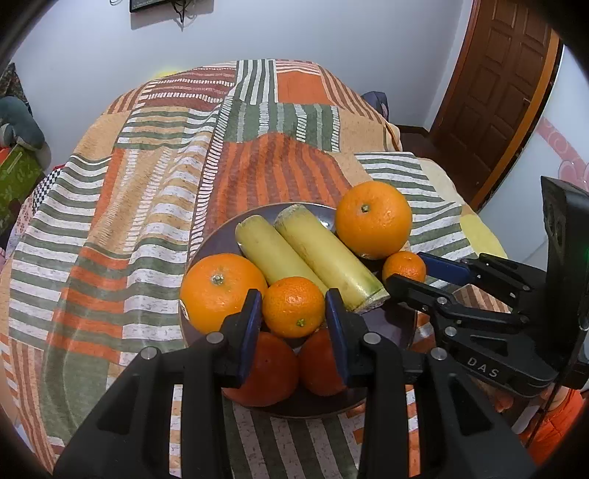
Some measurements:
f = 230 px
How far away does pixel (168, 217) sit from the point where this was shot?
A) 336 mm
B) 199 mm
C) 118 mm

B

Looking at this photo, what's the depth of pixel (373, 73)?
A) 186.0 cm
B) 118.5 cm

B

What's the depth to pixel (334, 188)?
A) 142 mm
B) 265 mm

B

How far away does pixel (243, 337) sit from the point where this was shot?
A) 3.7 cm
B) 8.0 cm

B

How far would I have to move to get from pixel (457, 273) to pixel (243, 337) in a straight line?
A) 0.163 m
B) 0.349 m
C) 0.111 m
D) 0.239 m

A

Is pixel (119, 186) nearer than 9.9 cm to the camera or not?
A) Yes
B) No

B

